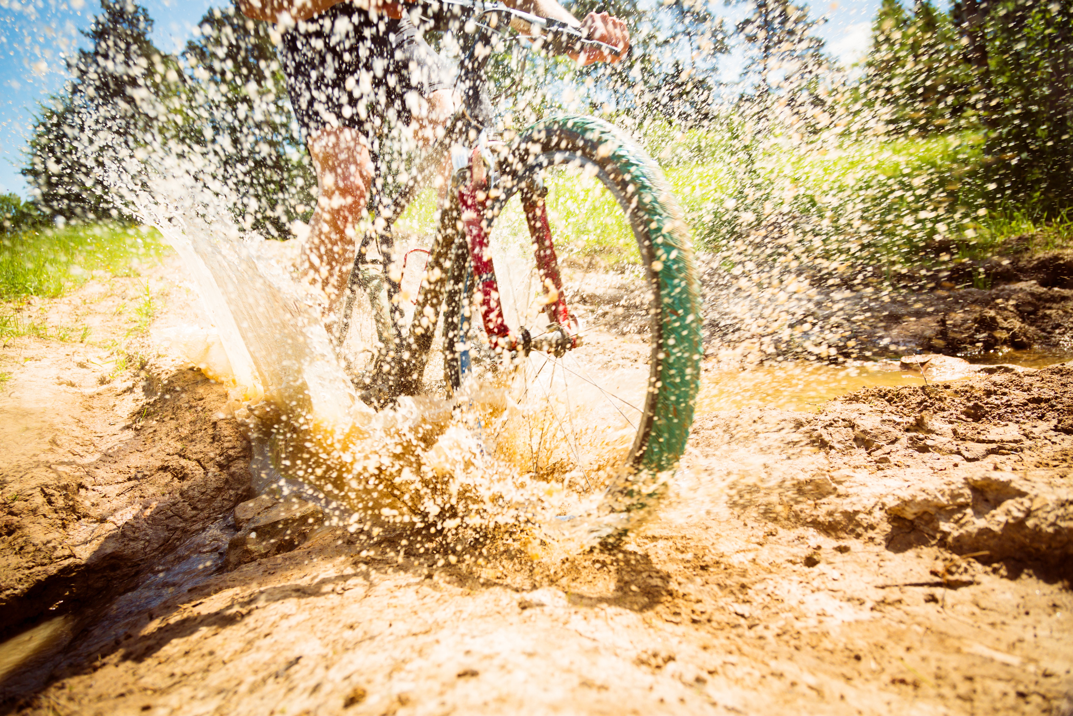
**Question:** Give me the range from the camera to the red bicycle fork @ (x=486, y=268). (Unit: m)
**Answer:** 0.813 metres

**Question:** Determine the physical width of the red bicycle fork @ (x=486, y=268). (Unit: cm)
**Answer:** 16.6 centimetres

